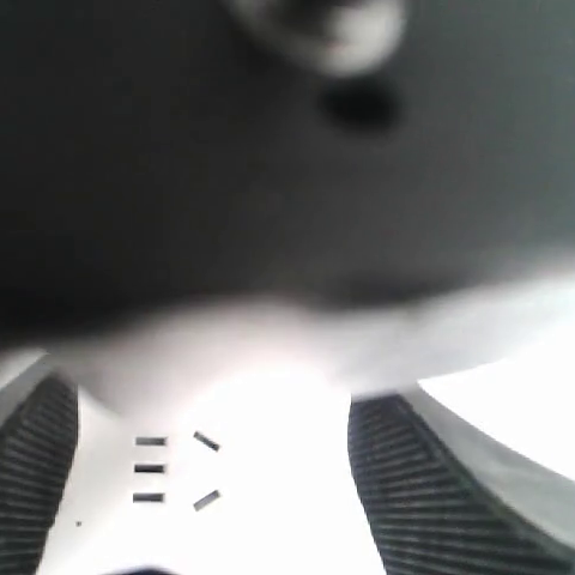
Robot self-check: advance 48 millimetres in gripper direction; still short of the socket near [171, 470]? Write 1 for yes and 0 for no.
0
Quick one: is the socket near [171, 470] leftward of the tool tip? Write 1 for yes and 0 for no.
1
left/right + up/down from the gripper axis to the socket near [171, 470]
10 millimetres to the left, 26 millimetres down
